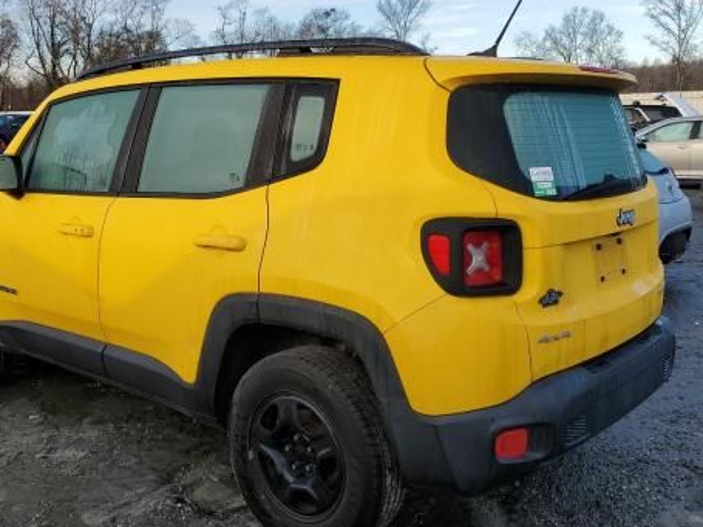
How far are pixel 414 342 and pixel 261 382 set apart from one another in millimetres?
696

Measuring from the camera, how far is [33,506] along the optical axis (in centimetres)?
309

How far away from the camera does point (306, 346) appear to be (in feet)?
8.86

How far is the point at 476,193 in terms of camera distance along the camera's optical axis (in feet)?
7.72

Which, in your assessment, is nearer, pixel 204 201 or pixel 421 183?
pixel 421 183

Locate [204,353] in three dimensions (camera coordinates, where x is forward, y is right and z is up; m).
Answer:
(2.90, -0.57, -0.35)

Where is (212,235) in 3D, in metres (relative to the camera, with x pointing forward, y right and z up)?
(2.81, -0.52, 0.10)

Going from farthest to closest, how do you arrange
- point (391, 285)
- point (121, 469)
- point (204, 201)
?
point (121, 469) > point (204, 201) > point (391, 285)

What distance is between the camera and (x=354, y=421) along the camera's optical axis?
8.11ft

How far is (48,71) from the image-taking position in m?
62.6

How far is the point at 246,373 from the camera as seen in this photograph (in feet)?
9.33

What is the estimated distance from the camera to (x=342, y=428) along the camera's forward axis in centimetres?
250

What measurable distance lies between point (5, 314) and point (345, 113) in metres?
2.41

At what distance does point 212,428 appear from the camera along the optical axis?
12.8 ft

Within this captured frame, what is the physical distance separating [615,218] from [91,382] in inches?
129

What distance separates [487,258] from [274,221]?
77 cm

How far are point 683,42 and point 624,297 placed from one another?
7599cm

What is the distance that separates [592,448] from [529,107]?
6.04ft

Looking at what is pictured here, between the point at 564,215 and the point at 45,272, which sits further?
the point at 45,272

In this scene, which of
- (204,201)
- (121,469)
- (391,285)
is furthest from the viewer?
(121,469)

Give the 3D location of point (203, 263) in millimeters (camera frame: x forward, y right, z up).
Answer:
(2840, -566, 0)

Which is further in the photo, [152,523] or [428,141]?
[152,523]

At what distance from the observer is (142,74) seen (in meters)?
3.41
